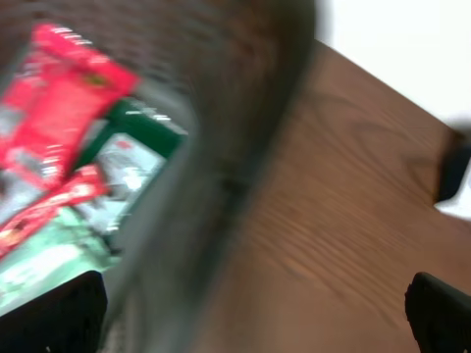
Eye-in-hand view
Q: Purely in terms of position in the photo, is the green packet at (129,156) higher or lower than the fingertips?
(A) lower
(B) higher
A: (B)
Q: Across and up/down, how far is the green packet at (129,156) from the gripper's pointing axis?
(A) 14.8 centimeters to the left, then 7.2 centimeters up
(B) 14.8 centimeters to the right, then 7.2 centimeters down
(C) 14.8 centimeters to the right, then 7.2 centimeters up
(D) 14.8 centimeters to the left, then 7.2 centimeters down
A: (D)
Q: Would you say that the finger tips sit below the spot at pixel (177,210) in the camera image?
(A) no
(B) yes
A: (B)
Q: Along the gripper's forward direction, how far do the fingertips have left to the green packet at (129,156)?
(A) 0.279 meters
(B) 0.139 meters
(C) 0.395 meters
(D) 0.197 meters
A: (A)
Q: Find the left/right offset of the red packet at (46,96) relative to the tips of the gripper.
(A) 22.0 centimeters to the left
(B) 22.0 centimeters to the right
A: (A)
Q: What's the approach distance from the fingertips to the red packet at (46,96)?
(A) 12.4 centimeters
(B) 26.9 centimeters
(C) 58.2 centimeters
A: (B)
